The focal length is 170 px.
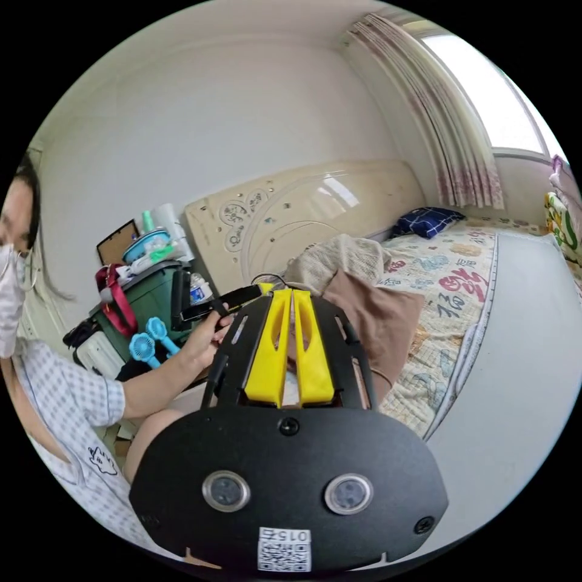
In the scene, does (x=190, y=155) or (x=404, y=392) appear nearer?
(x=404, y=392)

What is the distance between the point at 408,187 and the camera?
1322 mm

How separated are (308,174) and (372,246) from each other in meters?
0.738

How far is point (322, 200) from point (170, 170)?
3.625 feet

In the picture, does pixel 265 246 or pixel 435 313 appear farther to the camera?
pixel 265 246

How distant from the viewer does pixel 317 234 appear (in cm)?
110.8

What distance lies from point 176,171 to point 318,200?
3.374 feet

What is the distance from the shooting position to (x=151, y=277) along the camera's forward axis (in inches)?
25.25

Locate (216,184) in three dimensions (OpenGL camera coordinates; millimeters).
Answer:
(-477, 742, -933)

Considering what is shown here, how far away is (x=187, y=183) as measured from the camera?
876mm

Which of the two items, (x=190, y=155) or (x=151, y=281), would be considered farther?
(x=190, y=155)

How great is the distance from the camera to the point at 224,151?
2.948 ft

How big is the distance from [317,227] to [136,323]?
119.6cm

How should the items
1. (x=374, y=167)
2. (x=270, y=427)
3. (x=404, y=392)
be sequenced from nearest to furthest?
(x=270, y=427), (x=404, y=392), (x=374, y=167)

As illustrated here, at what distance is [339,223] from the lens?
1.149m

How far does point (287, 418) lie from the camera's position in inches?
1.87

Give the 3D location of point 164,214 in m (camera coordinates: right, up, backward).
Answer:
(-0.784, 0.521, -0.846)

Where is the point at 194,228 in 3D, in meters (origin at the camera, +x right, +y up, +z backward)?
(-0.585, 0.425, -0.926)

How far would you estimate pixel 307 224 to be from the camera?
1.083 meters

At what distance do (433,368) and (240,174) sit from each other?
136.5 cm

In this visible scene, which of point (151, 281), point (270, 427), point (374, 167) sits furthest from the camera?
point (374, 167)

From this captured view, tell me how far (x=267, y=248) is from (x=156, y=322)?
745mm

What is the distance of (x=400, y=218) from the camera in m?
1.197
